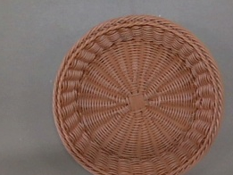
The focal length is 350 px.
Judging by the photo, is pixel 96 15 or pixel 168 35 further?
pixel 96 15

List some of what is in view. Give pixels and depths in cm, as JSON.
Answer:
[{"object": "basket", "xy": [138, 98], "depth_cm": 63.5}]

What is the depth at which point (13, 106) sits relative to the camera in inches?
25.72

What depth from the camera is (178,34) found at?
0.586 m

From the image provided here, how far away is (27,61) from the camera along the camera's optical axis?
25.46 inches

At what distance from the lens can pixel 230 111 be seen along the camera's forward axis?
0.647 m

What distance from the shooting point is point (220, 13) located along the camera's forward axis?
0.635m

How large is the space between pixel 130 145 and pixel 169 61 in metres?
0.170

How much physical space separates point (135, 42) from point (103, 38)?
5.8cm

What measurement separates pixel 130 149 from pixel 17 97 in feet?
0.756

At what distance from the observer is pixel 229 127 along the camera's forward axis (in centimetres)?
64.9

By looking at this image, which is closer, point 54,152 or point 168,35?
point 168,35

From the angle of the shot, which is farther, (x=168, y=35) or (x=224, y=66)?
(x=224, y=66)

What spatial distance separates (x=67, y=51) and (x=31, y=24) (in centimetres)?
7.7

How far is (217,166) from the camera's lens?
2.148 ft

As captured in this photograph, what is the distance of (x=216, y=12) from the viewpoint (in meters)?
0.635

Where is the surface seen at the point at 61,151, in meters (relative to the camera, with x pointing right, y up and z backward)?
(-0.105, -0.122, -0.657)

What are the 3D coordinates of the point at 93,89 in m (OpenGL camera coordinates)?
(-0.041, -0.005, -0.636)
